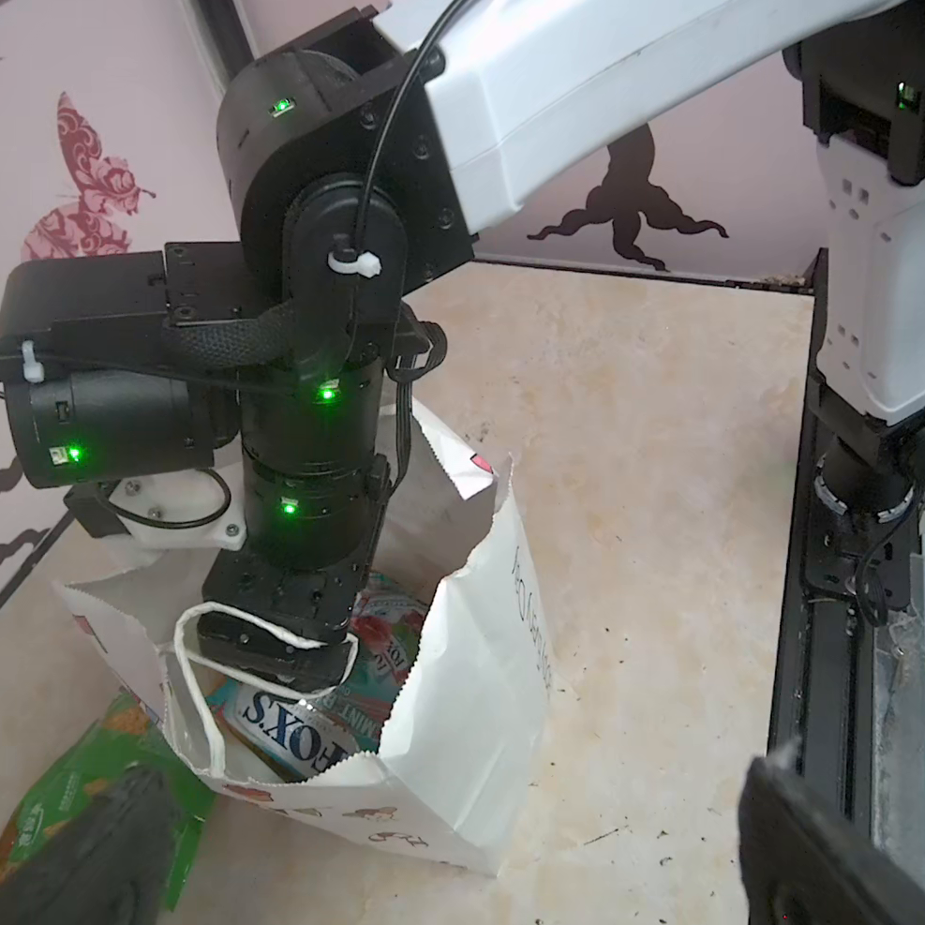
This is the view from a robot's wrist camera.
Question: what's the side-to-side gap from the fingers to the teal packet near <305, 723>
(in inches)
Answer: left: 3.6

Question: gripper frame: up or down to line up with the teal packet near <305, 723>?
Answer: down

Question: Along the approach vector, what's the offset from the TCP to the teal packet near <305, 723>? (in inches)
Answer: 9.5

